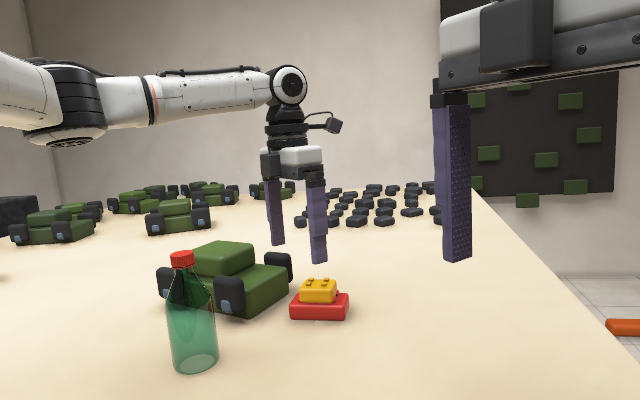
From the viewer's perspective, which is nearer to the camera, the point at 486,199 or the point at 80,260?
the point at 80,260

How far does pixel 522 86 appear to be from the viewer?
2364 mm

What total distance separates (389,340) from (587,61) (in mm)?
507

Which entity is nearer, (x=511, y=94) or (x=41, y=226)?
(x=41, y=226)

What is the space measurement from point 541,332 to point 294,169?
444 millimetres

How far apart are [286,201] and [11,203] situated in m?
1.21

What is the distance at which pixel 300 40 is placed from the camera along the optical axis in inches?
106.26

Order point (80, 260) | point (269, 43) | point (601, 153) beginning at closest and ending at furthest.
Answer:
point (80, 260)
point (601, 153)
point (269, 43)

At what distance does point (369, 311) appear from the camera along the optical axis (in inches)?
28.63

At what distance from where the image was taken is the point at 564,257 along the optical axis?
102.22 inches

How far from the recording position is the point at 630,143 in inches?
94.63

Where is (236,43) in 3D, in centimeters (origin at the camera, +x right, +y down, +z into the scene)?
(-57.3, -107.3, 279.4)

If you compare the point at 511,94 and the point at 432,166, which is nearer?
the point at 511,94

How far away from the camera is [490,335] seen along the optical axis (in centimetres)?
61.6

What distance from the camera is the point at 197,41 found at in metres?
2.85

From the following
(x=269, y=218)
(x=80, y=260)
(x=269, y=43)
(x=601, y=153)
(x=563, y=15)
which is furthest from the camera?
(x=269, y=43)

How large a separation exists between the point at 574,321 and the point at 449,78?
54.7 cm

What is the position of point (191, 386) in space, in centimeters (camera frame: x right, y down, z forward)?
(-17.3, 25.1, 54.7)

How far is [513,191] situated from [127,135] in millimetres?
2757

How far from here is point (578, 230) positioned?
2.55 m

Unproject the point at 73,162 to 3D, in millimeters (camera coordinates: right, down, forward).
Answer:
(-1964, -299, 3247)

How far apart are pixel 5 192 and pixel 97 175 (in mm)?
593

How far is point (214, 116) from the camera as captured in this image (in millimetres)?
2924
